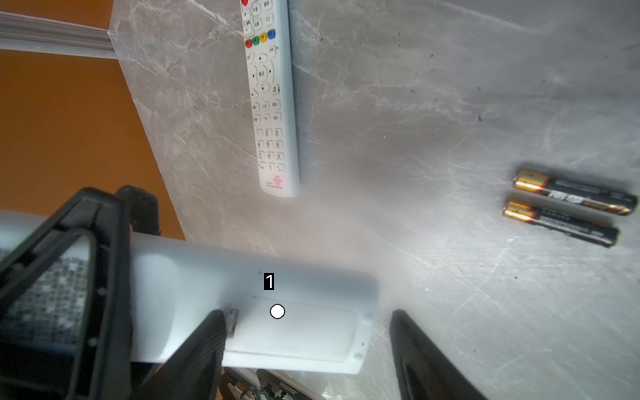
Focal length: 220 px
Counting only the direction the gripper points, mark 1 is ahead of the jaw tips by 0.6 cm.
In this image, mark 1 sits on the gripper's left.
